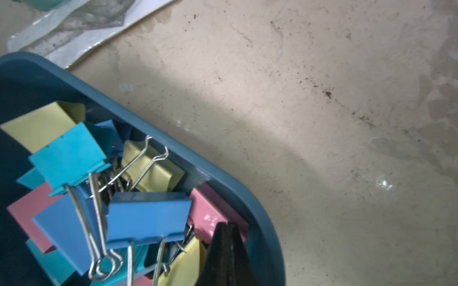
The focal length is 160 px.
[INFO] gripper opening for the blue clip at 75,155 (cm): 3.2
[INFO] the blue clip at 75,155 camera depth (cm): 11.5
